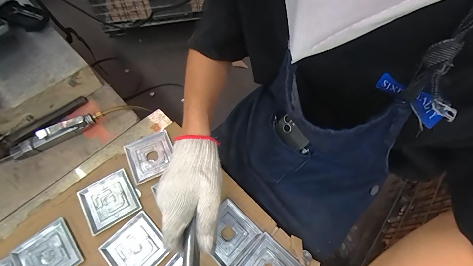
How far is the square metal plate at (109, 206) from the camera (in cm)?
46.2
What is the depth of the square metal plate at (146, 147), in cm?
50.6
